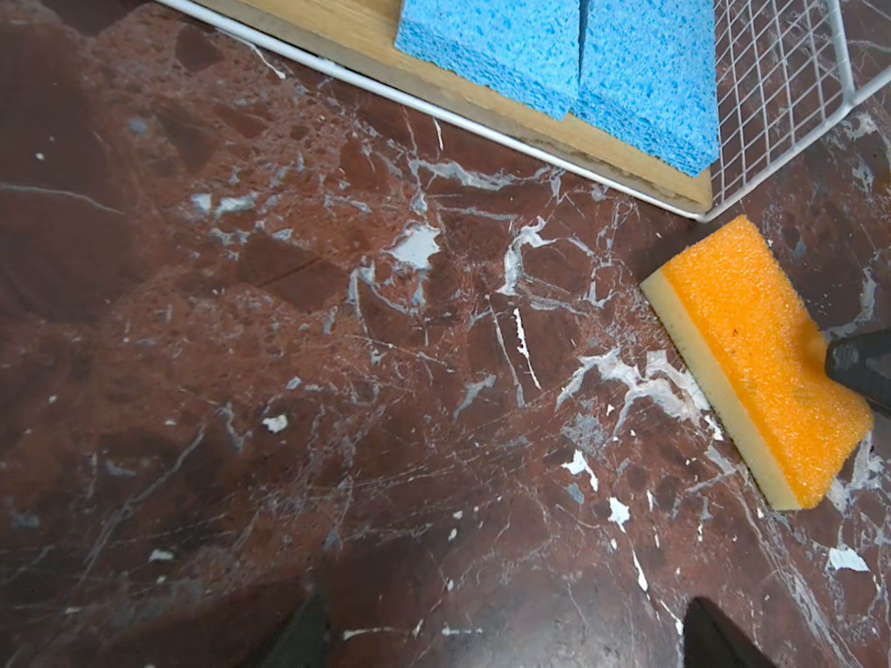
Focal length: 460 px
Query: Would a hand coming straight in from the left edge of the frame pass the yellow sponge at x=724, y=300's horizontal position before reaching the blue sponge at x=491, y=9's?
Result: no
Query: A caption banner slides in from one edge of the photo. From which edge, top or bottom, must it come to cover the yellow sponge at x=724, y=300 before the blue sponge at x=491, y=9?
Result: bottom
Query: If a crop box centered on the yellow sponge at x=724, y=300 were slid until it was centered on the blue sponge at x=491, y=9, would it slide right or left?
Result: left
